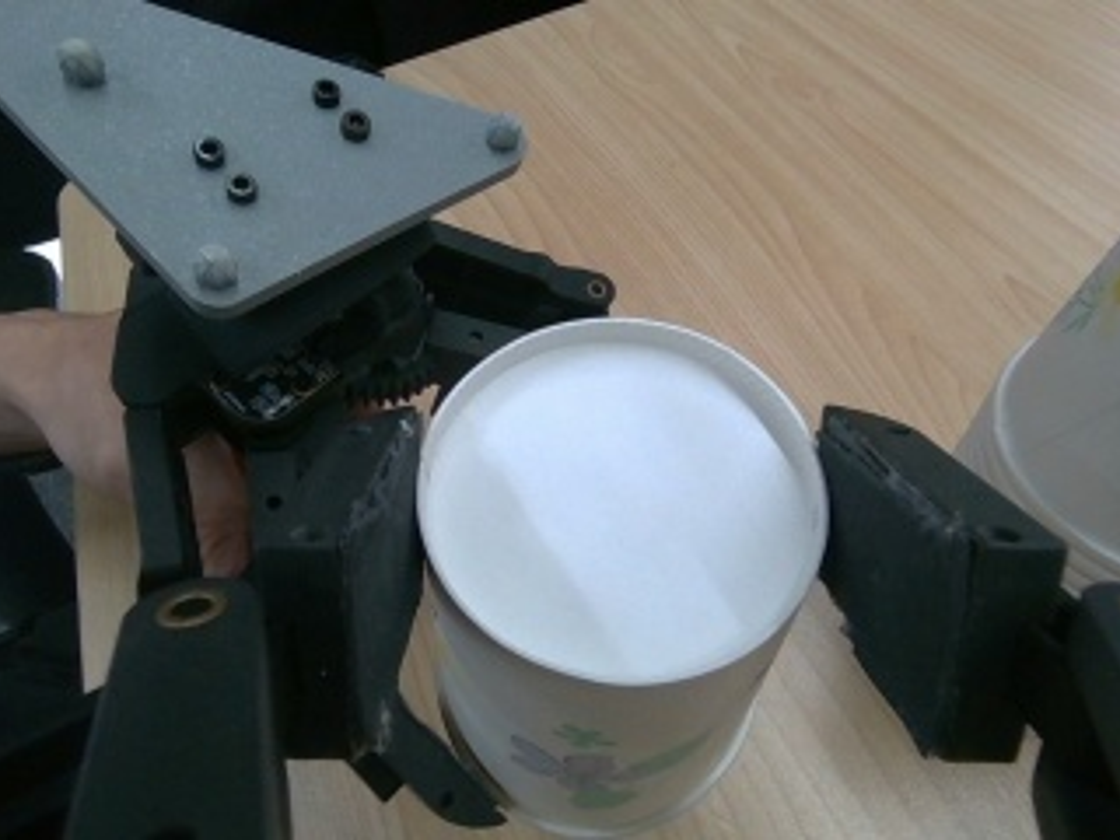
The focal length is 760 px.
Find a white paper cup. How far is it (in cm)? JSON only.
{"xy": [621, 491], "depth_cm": 9.3}
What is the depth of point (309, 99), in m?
0.131
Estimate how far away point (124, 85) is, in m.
0.122
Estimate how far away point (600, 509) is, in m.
0.092
